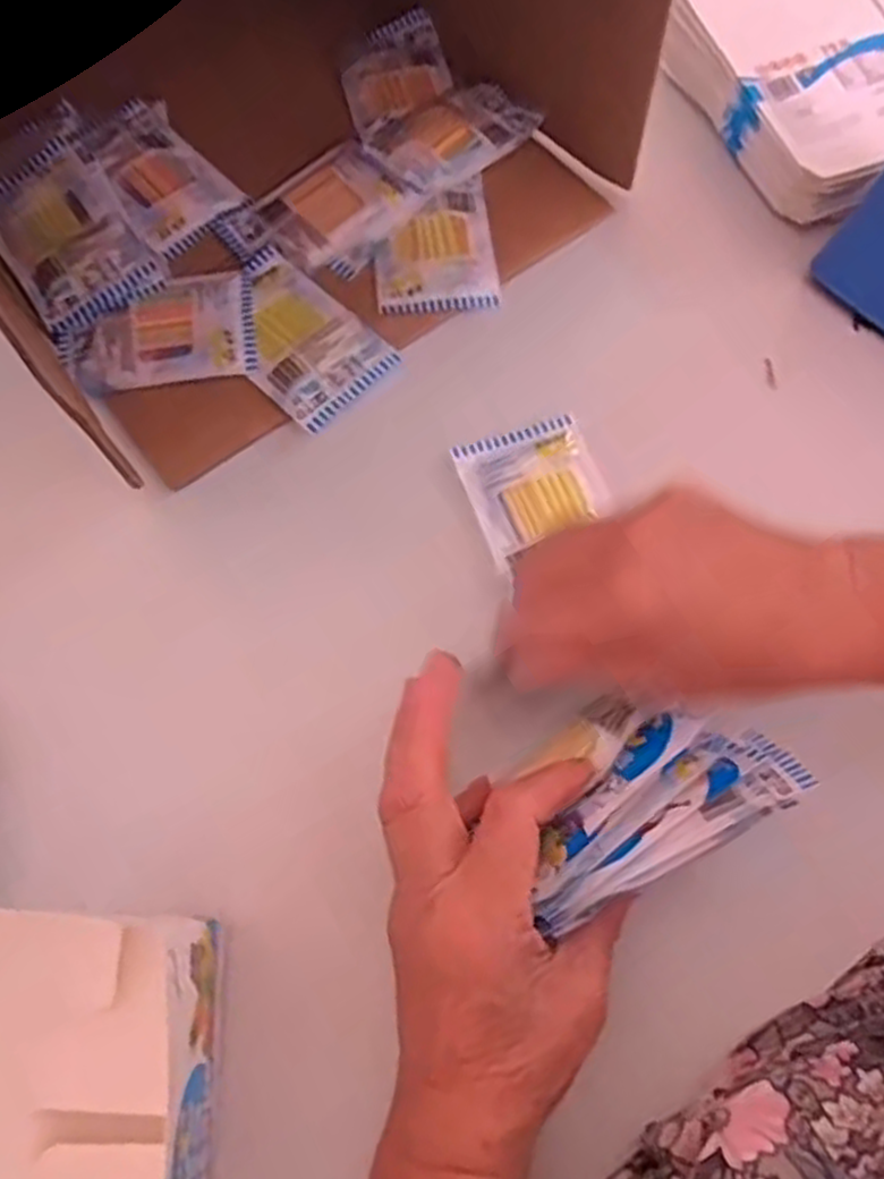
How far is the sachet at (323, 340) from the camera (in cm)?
44.0
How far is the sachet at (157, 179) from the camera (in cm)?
47.0
